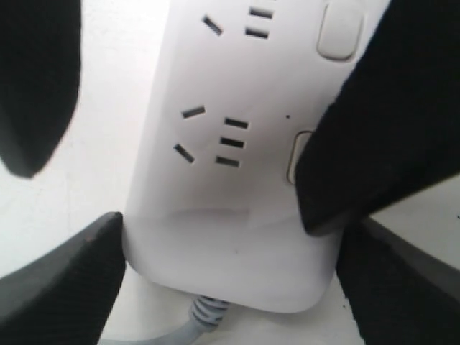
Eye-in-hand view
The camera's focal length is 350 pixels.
Input: If the end effector should aim straight at the strip near [215, 179], what in-plane move is needed?
Options: left: 0.6 cm, up: 2.8 cm | left: 0.6 cm, down: 2.8 cm
Output: left: 0.6 cm, up: 2.8 cm
Input: My fingers need to get to the end switch near [295, 154]. Left or right, up or down, forward or back, by how much each?
Options: right: 1.9 cm, up: 3.5 cm, back: 0.0 cm | right: 1.9 cm, down: 3.5 cm, back: 0.0 cm
Output: right: 1.9 cm, up: 3.5 cm, back: 0.0 cm
